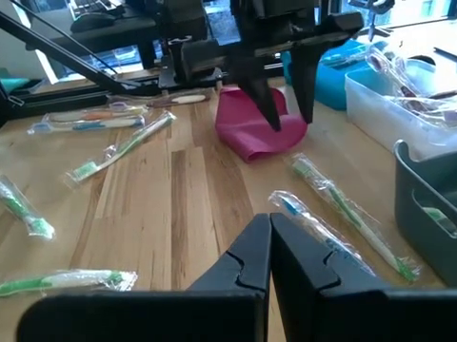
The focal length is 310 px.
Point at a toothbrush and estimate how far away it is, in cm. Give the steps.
Location: (283, 199)
Endpoints: (274, 192), (374, 274)
Apparent size = √((374 - 274)² + (274 - 192)²) = 129 px
Real size ≈ 12.6 cm
Distance from the camera = focal length · real size / apparent size = 310 · 12.6 / 129 = 30.3 cm
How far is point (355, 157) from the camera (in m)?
0.390
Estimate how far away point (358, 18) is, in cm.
30.4
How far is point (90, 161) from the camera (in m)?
0.436
